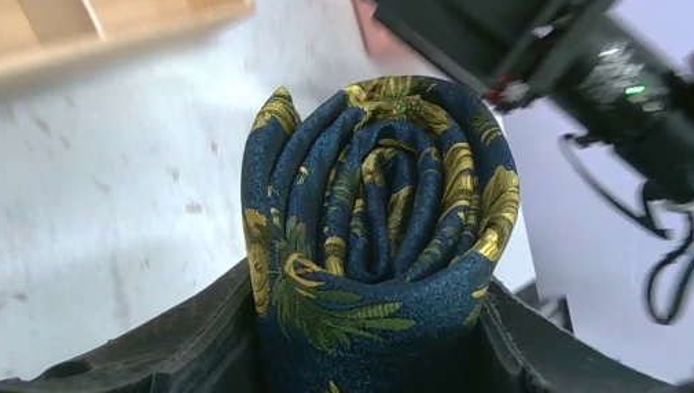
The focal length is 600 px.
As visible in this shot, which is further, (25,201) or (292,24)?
(292,24)

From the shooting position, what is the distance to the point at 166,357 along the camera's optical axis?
0.080m

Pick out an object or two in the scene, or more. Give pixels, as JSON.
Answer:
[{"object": "rolled tie", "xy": [375, 198]}]

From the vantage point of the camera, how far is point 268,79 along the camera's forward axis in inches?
17.81

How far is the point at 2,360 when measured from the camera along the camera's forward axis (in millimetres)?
281

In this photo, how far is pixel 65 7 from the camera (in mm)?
309

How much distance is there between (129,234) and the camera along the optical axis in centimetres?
34.2

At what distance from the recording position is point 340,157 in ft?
0.391

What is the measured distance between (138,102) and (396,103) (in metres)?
0.276

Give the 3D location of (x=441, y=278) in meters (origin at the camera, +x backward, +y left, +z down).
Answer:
(-0.091, -0.015, 0.013)

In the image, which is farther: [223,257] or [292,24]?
[292,24]

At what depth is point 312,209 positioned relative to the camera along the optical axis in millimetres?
110

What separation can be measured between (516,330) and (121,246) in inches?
11.24

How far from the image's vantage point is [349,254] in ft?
0.356

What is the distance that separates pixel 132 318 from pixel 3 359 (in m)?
0.066

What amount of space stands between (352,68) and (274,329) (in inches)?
18.29

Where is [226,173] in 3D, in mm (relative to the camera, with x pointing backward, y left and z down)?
(-403, 80, -15)

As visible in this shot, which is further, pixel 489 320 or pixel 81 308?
pixel 81 308
